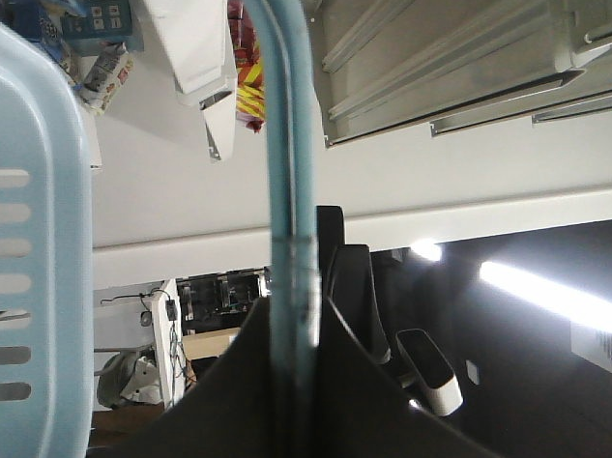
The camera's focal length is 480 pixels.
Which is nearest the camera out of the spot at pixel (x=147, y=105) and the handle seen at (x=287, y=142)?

the handle seen at (x=287, y=142)

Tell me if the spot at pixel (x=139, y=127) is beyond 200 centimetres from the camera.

nope

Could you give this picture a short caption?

Tilted view past a pale blue plastic rim

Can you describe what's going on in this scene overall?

The view is tilted sideways and looks past a pale blue plastic object with slots in it, which is very close to the camera. Behind it are pale surfaces, some colourful packaging near the top, and a dark area with bright lights on the right. Some dark equipment and cables can be seen lower down.

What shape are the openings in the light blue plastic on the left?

They are elongated slots with rounded ends.

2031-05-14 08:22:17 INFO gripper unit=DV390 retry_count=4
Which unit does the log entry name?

The log entry names unit DV390.

